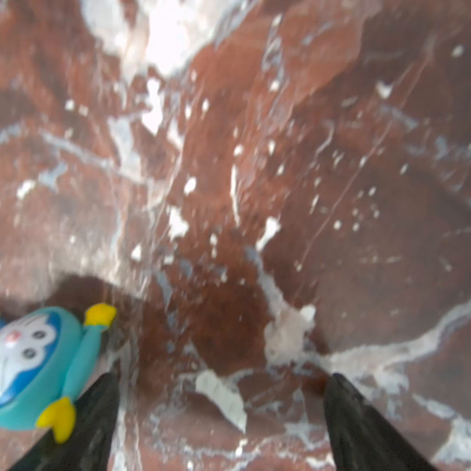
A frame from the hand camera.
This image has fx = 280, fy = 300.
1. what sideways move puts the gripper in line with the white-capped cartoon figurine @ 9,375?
5.0 cm to the left.
